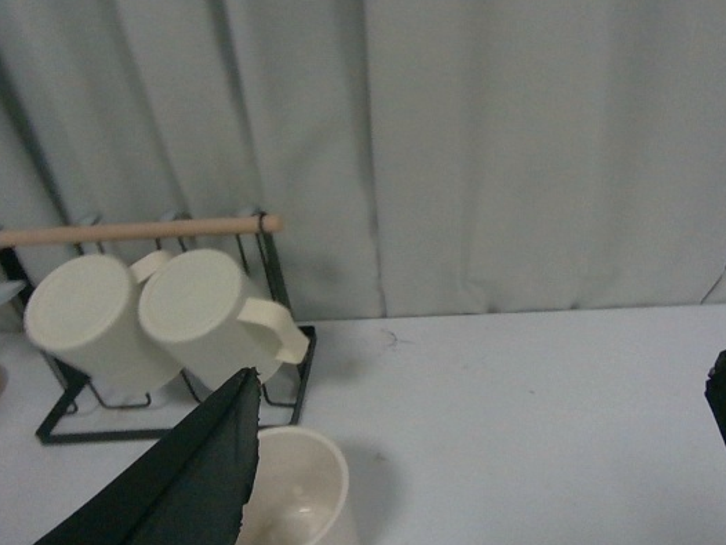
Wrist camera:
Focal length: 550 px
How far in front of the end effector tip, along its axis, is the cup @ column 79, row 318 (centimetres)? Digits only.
22.1
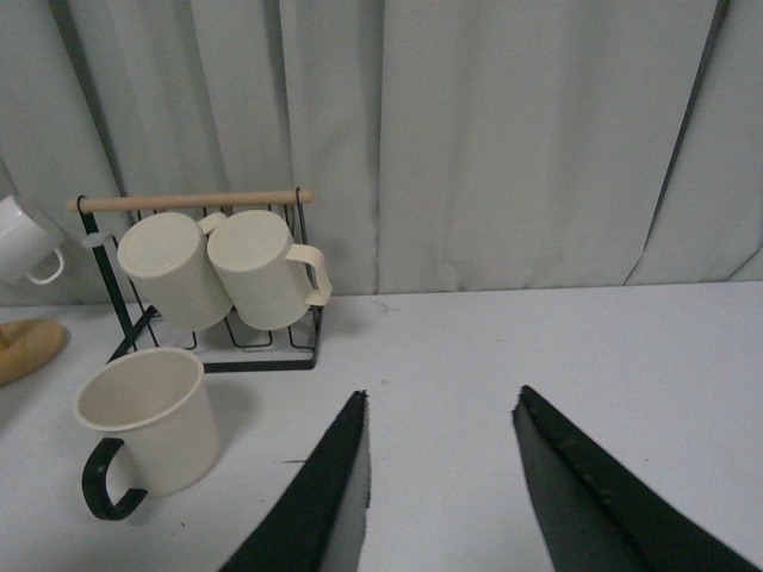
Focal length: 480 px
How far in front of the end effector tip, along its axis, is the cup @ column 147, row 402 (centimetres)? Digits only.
23.5
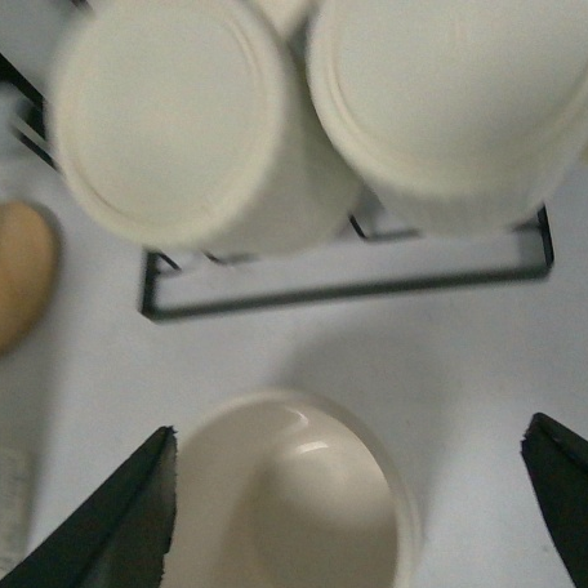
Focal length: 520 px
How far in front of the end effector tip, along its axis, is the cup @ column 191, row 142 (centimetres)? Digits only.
6.3
